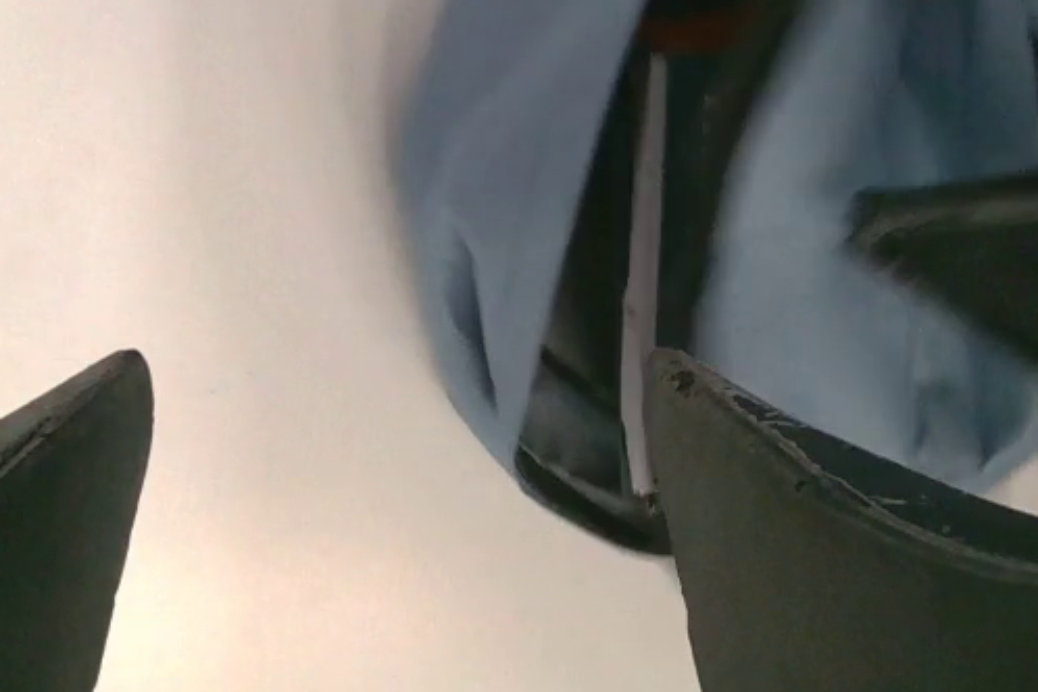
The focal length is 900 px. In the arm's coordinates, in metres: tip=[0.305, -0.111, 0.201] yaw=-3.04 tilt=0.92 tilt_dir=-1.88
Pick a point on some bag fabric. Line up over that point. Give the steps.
Bag fabric: at (957, 61)
Spot straight below the gripper: (150, 286)
Error right in the picture ≈ 0.366 m
Error up in the picture ≈ 0.095 m
Picture right, in the arm's axes = (cos(yaw), sin(yaw)) = (cos(-3.04), sin(-3.04)) = (-0.995, -0.101)
Picture up, in the arm's axes = (-sin(yaw), cos(yaw)) = (0.101, -0.995)
Move = error right * picture right + error up * picture up = 0.366 * (-0.995, -0.101) + 0.095 * (0.101, -0.995) = (-0.355, -0.131) m
Target = tip + move = (0.305, -0.111) + (-0.355, -0.131) = (-0.050, -0.242) m
Length of the move = sqrt((-0.355)^2 + (-0.131)^2) = 0.378 m
Already lined up (within 0.02 m)? 0.378 >= 0.02, so no
